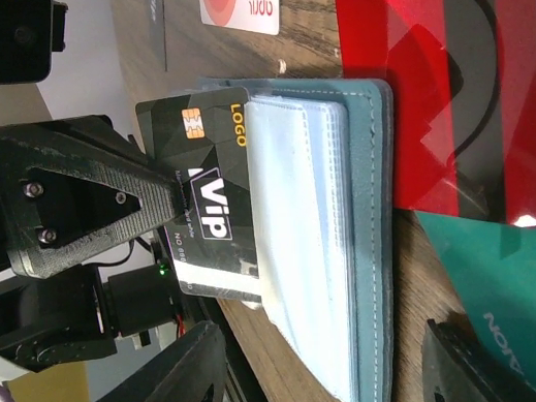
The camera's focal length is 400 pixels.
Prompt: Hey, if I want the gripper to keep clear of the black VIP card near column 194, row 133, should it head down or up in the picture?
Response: down

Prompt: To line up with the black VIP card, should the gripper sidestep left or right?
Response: left

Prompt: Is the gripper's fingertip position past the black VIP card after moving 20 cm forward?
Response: yep

